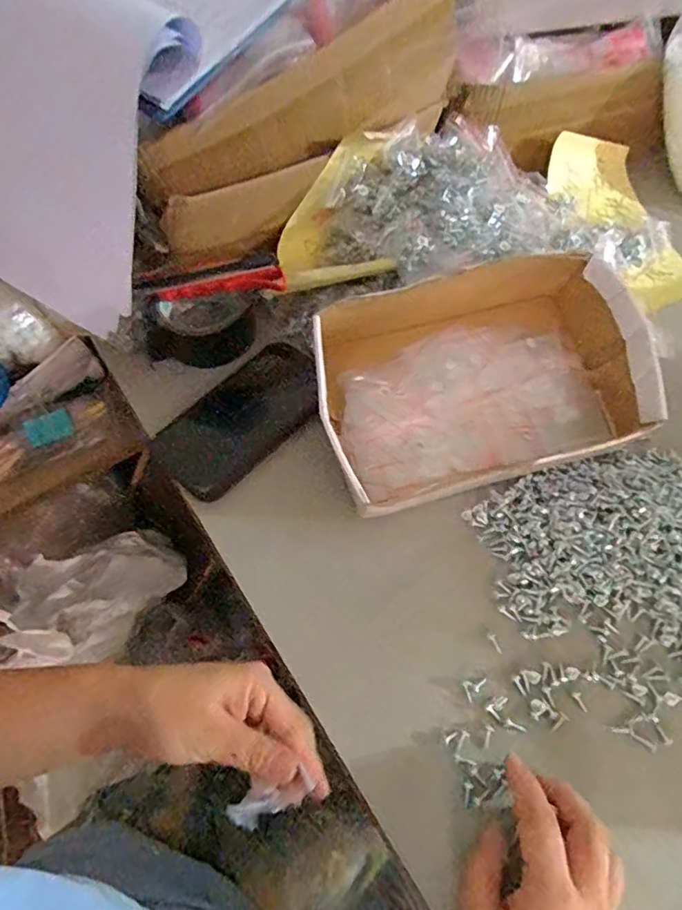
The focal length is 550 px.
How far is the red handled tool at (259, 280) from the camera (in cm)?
49.9
